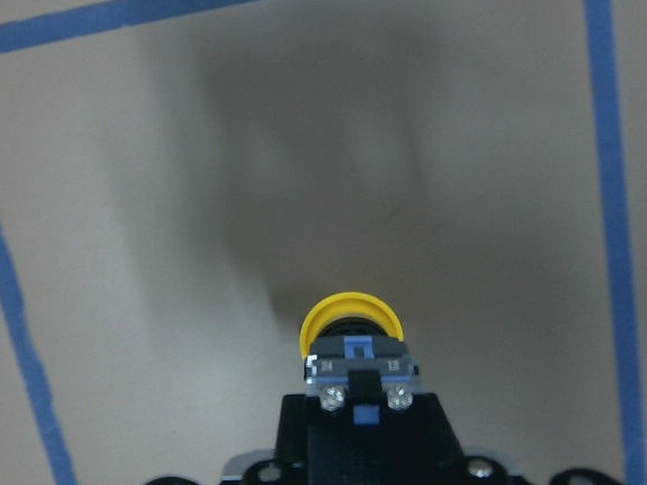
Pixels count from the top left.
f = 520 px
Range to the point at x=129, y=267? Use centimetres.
20 centimeters.
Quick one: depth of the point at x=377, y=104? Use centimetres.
19 centimeters.
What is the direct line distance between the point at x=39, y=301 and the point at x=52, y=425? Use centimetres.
5 centimeters.
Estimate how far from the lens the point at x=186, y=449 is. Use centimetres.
22 centimeters.
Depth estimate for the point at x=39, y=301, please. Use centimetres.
21 centimeters.
